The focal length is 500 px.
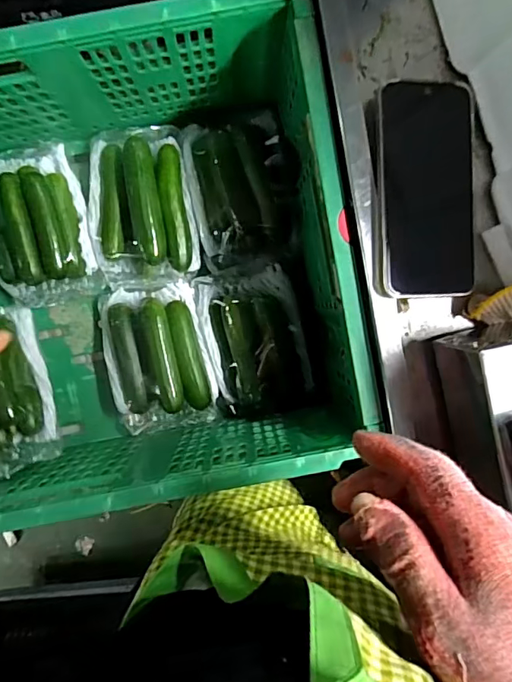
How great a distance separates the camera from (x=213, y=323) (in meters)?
0.58

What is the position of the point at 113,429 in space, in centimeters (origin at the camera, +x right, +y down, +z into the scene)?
(-17.9, 11.1, 62.5)

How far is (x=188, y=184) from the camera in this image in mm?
578

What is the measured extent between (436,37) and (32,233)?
1.418ft

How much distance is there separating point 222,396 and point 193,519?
0.18 meters

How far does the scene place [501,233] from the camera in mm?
390

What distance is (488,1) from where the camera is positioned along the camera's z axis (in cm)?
32.9

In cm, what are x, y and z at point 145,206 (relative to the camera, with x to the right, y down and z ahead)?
(-11.9, -14.5, 53.5)

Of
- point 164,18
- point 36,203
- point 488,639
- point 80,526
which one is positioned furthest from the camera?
point 80,526

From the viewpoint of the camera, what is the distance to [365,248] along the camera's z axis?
1.291 ft

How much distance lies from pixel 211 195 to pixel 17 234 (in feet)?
0.71

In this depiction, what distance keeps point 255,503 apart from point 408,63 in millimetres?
412

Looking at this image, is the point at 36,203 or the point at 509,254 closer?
the point at 509,254

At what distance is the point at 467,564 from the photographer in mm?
210

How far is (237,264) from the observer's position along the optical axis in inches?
22.96

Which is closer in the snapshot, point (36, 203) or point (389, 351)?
point (389, 351)

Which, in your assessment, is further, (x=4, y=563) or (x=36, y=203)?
(x=4, y=563)

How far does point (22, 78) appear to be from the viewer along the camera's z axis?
43.7 cm

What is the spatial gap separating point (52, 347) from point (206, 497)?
0.28 m

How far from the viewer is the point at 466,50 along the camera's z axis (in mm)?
373

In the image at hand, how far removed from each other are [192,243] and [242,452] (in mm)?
258

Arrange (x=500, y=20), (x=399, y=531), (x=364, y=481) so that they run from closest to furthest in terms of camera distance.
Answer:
(x=399, y=531), (x=364, y=481), (x=500, y=20)

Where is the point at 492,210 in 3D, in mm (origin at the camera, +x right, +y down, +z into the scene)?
(194, -107, 408)
